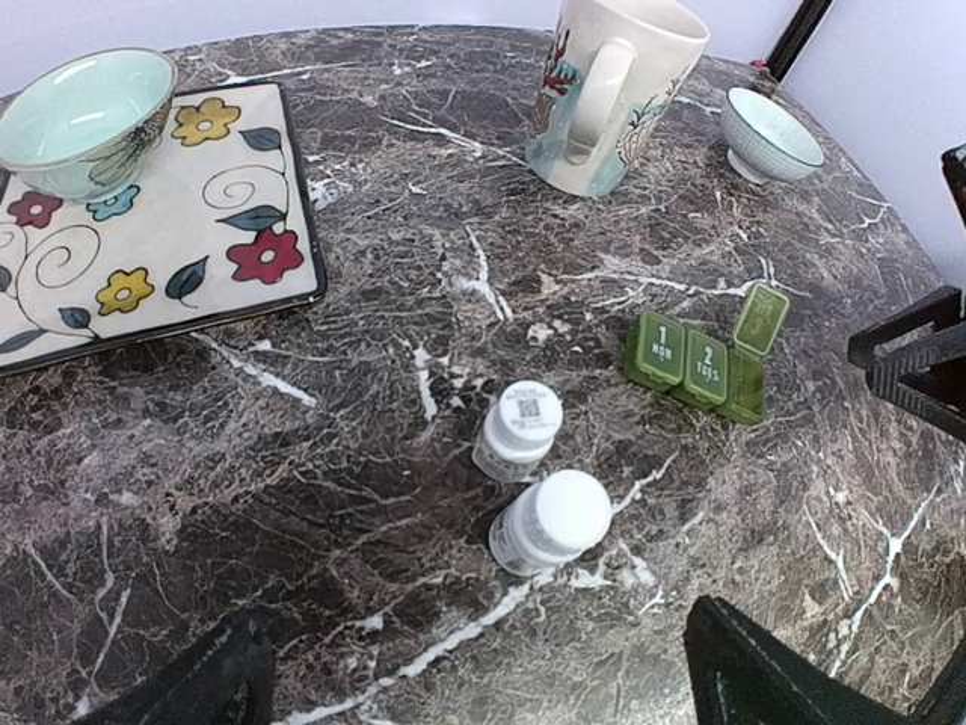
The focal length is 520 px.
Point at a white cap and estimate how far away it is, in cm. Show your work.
Location: (529, 414)
Endpoints: (494, 415), (562, 415)
Size in pixels = 562 - 494 = 68 px
Real size ≈ 2.7 cm
Depth = focal length * real size / size in pixels = 520 * 2.7 / 68 = 20.6 cm
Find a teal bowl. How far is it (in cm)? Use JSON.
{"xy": [79, 129], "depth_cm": 23.6}
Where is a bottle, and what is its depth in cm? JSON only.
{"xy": [559, 520], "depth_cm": 16.8}
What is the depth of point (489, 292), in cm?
28.6
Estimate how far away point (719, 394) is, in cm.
25.4
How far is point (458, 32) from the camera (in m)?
0.45
